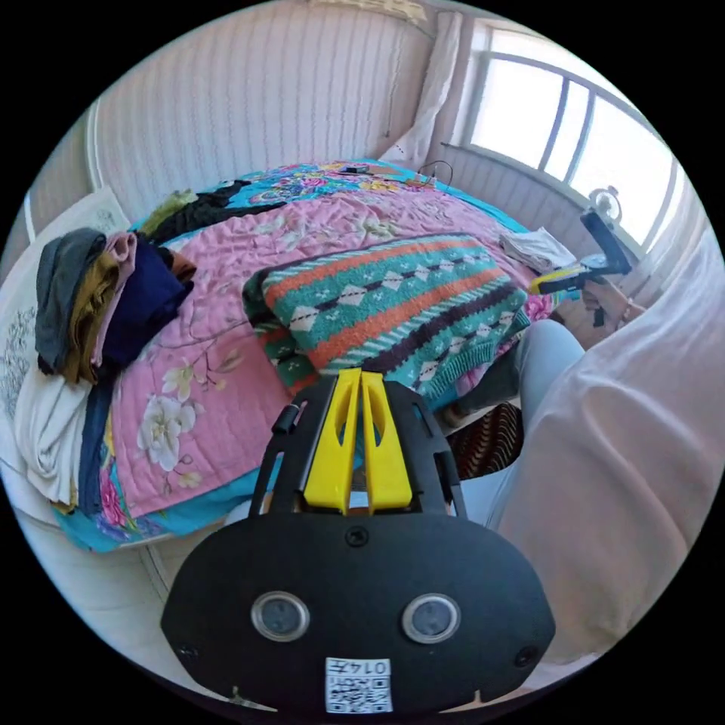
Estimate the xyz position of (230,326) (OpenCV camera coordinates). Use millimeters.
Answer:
(-240, -78, 329)

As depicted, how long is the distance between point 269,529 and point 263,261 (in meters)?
0.54

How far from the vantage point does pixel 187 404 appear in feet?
0.84

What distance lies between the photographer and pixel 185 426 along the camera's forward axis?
0.24 m

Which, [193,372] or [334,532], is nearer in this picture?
[334,532]

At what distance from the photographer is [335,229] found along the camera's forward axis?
553 mm

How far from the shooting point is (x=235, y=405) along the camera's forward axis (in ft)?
0.90

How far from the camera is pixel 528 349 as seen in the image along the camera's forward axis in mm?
430

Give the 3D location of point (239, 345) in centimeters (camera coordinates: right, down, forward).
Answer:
(-21.1, -4.1, 31.6)

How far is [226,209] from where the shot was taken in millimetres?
640

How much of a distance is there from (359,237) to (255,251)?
0.949ft

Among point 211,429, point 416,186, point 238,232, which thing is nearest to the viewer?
point 211,429

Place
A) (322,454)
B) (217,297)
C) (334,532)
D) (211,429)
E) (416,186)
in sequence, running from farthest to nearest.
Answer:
(416,186) > (217,297) > (211,429) > (322,454) > (334,532)

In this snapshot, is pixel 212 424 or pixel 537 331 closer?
pixel 212 424

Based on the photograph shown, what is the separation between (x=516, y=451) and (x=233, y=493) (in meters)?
0.49

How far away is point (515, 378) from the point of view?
0.52m

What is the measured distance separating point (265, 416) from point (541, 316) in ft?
2.45

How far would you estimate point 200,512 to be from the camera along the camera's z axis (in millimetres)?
232

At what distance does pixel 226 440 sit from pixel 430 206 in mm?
1072

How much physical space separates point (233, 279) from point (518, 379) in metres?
0.76

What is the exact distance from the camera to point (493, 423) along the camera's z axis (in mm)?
395

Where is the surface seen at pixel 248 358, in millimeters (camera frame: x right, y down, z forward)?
(-187, -19, 309)

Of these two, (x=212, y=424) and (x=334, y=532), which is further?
(x=212, y=424)
